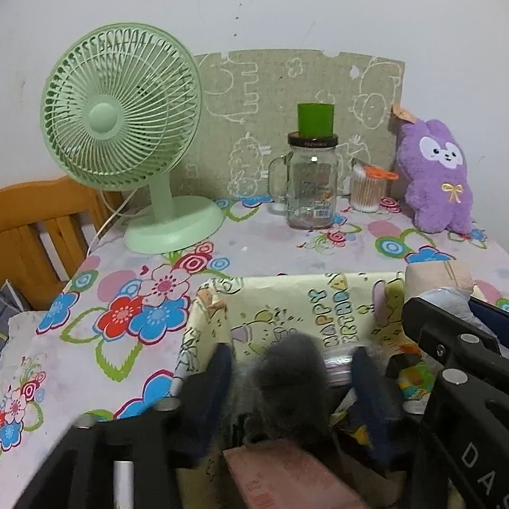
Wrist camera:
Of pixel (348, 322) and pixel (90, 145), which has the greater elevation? Pixel (90, 145) is higher.
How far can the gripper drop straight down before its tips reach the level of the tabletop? The tips are 10.1 centimetres up.
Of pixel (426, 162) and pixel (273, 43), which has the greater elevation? Pixel (273, 43) is higher.
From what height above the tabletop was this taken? It's 21.0 centimetres up.
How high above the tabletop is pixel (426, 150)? It's 12.2 centimetres up.
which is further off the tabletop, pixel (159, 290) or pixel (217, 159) Pixel (217, 159) is higher.
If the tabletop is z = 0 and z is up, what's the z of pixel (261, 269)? It's 0.0 centimetres up.
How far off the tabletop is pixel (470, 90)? It's 25.7 centimetres up.
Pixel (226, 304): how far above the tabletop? Its height is 8.2 centimetres.
